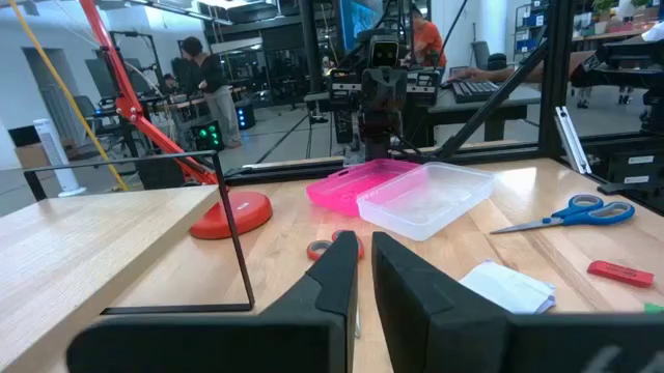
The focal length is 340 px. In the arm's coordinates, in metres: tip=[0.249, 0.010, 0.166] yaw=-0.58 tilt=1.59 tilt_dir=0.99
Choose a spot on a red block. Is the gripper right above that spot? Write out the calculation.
Red block: at (603, 268)
Going straight down, the gripper lands: below the picture
Offset right in the picture ≈ 0.249 m
Offset up in the picture ≈ 0.204 m
Picture right, in the arm's axes = (cos(yaw), sin(yaw)) = (cos(-0.58), sin(-0.58)) = (0.836, -0.548)
Picture up, in the arm's axes = (-sin(yaw), cos(yaw)) = (0.548, 0.836)
Move = offset right × picture right + offset up × picture up = 0.249 × (0.836, -0.548) + 0.204 × (0.548, 0.836) = (0.320, 0.034) m
New position = tip + move = (0.249, 0.010) + (0.320, 0.034) = (0.569, 0.044) m
Distance to move = √(0.320² + 0.034²) = 0.322 m
Lined up (within 0.02 m)? 0.322 ≥ 0.02, so no
